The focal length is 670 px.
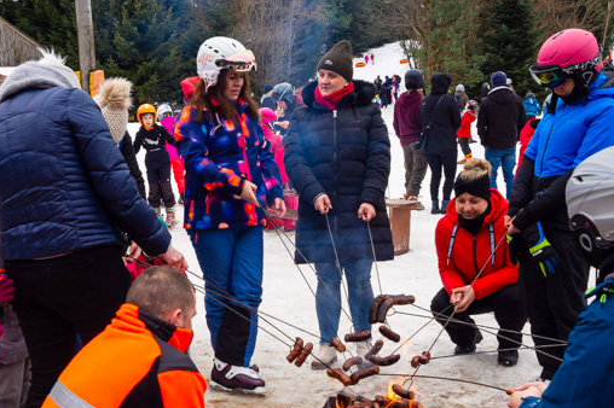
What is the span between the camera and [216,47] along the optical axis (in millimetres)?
4170

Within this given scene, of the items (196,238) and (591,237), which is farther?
(196,238)

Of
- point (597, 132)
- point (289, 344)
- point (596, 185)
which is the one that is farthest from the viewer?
point (289, 344)

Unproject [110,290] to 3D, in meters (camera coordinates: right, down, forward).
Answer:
(-0.88, 0.39, 2.96)

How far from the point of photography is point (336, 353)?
494cm

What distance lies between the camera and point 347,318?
5.51 metres

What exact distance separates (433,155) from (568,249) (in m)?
6.31

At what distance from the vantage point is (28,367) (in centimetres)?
343

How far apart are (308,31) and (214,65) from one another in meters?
33.2

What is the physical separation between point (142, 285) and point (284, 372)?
2.57 meters

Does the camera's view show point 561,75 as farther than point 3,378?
Yes

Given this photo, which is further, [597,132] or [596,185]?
[597,132]

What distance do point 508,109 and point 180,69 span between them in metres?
21.9

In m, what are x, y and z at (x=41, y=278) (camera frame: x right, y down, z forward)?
(-1.14, 0.32, 2.81)

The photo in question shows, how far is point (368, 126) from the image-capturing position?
4715mm

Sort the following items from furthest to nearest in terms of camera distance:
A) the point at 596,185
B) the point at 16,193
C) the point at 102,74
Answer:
the point at 102,74 → the point at 16,193 → the point at 596,185

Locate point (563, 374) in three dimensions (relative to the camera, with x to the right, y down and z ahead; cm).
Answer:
(78, 52, 208)

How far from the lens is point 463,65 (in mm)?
26464

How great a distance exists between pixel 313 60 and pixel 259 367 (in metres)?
31.5

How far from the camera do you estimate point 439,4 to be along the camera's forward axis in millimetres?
27515

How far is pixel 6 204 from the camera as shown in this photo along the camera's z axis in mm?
2814

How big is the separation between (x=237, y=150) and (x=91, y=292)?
1707 millimetres

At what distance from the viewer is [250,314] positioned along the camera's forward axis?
4.43 meters
